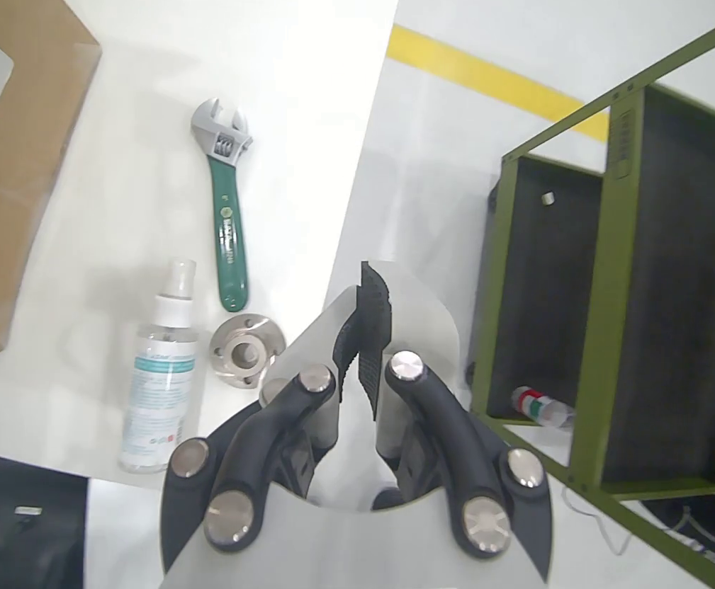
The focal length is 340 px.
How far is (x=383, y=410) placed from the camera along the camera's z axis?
0.091 metres

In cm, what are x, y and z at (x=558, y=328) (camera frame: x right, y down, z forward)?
(50.7, 8.9, 84.2)

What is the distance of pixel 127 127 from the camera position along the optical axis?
246 mm

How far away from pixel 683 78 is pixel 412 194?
3.781 ft

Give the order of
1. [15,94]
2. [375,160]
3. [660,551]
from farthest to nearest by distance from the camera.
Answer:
[375,160] > [660,551] > [15,94]

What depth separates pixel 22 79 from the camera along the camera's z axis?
0.188 metres

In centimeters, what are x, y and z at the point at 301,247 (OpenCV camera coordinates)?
(-4.5, -3.6, 26.7)

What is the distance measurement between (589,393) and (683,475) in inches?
11.31

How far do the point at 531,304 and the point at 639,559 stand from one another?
1.040 metres

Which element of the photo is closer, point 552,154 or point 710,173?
point 710,173

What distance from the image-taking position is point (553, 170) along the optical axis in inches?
32.19

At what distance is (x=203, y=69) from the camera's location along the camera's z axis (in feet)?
0.828

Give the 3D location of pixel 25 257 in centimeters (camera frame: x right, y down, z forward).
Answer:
(-23.9, -2.6, 23.7)

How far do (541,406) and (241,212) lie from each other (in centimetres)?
76.0

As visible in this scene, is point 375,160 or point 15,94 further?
point 375,160

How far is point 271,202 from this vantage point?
0.263m

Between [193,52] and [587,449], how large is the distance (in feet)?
2.260

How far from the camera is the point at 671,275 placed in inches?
21.43

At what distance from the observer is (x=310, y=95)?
10.40 inches

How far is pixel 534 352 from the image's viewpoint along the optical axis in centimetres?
82.8

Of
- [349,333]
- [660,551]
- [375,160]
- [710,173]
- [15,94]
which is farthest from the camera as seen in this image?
[375,160]

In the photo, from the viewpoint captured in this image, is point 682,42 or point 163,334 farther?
point 682,42

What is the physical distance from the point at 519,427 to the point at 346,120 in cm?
94.4
